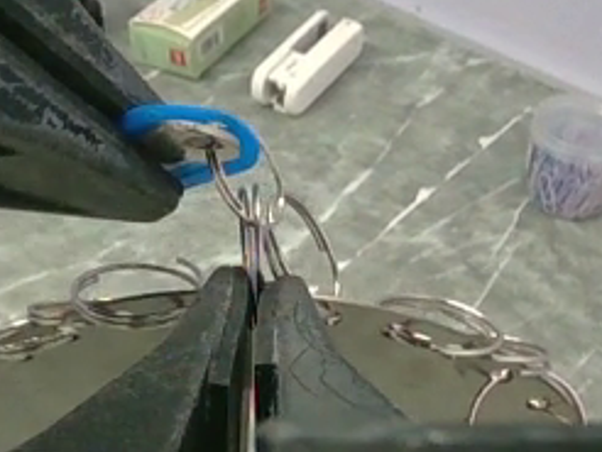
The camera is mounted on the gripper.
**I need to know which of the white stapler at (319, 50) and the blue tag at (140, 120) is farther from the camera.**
the white stapler

